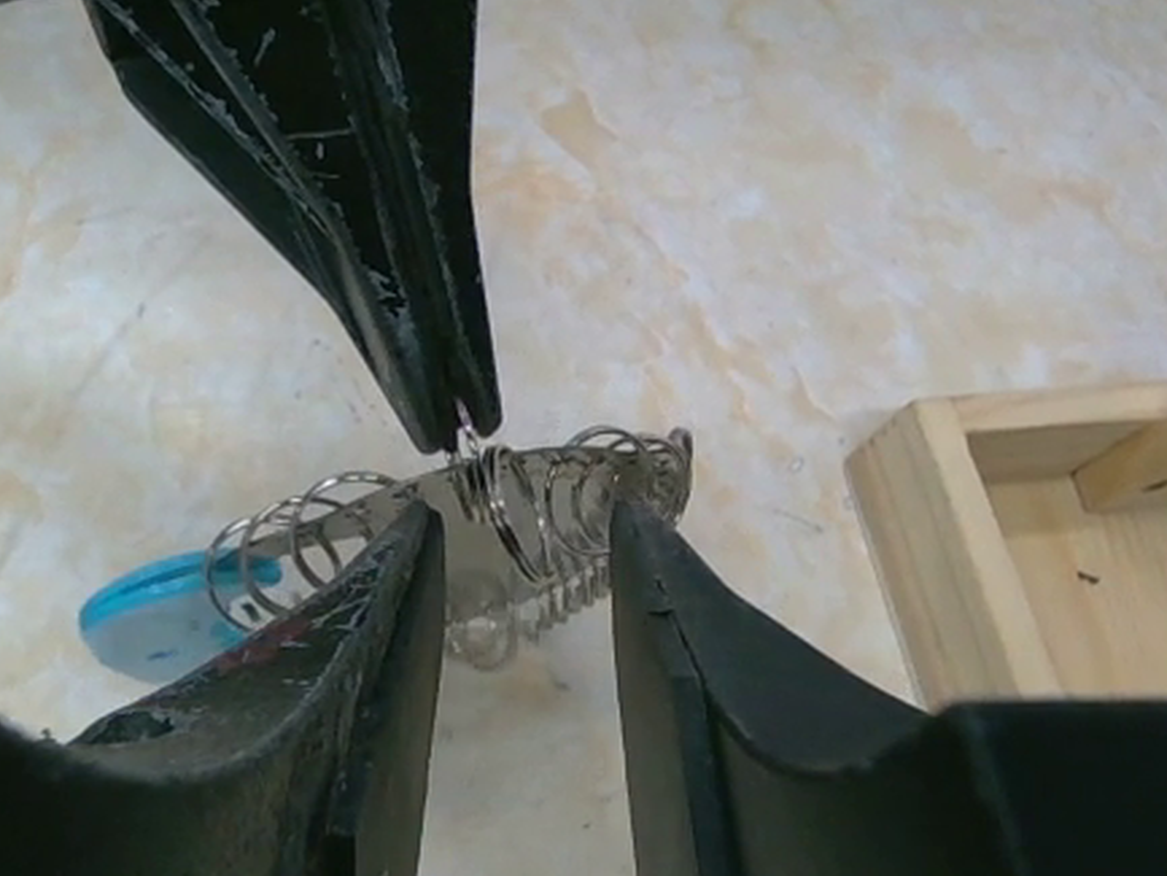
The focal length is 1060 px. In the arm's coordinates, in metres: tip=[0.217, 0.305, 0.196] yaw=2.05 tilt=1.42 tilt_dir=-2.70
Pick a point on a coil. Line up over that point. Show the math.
Coil: pixel (575, 489)
Spot straight below the gripper: (496, 582)
Offset right in the picture ~ 0.014 m
Offset up in the picture ~ 0.018 m
Picture right, in the arm's axes = (cos(yaw), sin(yaw)) = (cos(2.05), sin(2.05)) = (-0.461, 0.887)
Picture up, in the arm's axes = (-sin(yaw), cos(yaw)) = (-0.887, -0.461)
Move = offset right * picture right + offset up * picture up = 0.014 * (-0.461, 0.887) + 0.018 * (-0.887, -0.461) = (-0.022, 0.004) m
Target = tip + move = (0.217, 0.305) + (-0.022, 0.004) = (0.195, 0.309) m
Distance to move = sqrt((-0.022)**2 + 0.004**2) = 0.022 m
Lined up before moving (within 0.02 m)? 0.022 >= 0.02, so no
